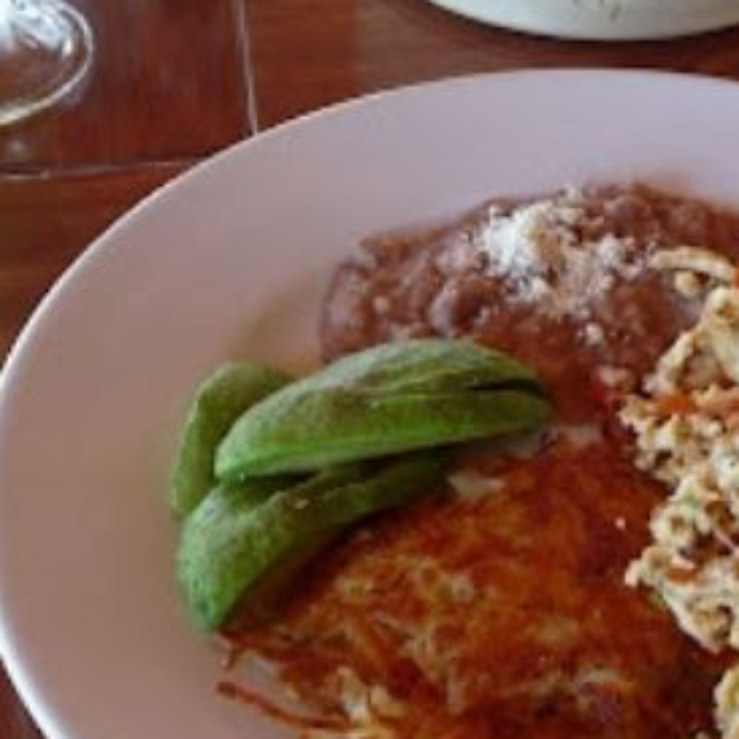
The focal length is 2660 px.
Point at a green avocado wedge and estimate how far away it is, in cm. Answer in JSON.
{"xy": [383, 410], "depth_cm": 59.2}
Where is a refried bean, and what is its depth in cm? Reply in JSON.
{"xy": [537, 282], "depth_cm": 65.9}
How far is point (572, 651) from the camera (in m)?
0.57
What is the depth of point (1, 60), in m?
0.76
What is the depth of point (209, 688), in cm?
56.5
